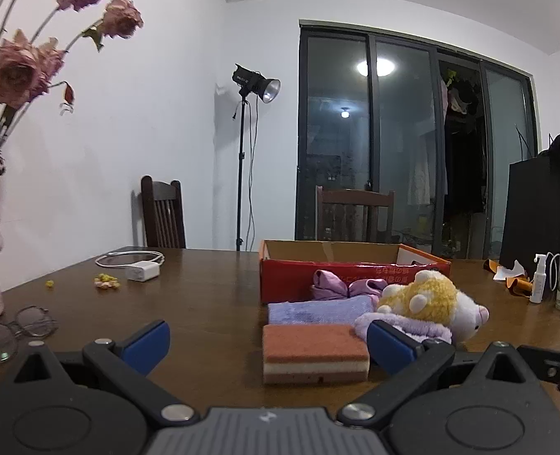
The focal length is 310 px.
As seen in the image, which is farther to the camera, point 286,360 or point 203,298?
point 203,298

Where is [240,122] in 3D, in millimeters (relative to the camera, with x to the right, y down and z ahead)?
(-280, -758, 2122)

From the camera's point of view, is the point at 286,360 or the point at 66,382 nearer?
the point at 66,382

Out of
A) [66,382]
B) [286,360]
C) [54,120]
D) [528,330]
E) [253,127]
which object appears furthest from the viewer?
[253,127]

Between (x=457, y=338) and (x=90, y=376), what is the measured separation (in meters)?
0.35

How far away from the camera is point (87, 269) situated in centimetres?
60.9

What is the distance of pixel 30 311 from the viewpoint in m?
0.32

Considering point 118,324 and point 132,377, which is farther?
point 118,324

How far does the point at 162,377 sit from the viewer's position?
25.0 centimetres

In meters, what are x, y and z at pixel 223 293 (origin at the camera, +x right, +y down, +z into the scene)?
(-0.096, 0.112, 0.514)

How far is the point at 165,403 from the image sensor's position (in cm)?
6.0

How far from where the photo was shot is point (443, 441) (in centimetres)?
4.2

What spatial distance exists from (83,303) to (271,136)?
1.91 m

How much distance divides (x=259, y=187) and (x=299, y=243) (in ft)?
5.03

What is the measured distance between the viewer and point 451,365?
79mm

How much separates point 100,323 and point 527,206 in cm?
99.0

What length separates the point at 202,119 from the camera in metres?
1.79

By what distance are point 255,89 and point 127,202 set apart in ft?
4.19

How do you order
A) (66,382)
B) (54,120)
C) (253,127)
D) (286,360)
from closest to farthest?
(66,382) → (286,360) → (54,120) → (253,127)

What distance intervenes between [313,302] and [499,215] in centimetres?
268.3

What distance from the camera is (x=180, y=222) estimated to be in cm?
133.4

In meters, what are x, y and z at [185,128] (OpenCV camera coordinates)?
(-0.482, -0.518, 1.494)

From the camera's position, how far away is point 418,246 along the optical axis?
2358 millimetres
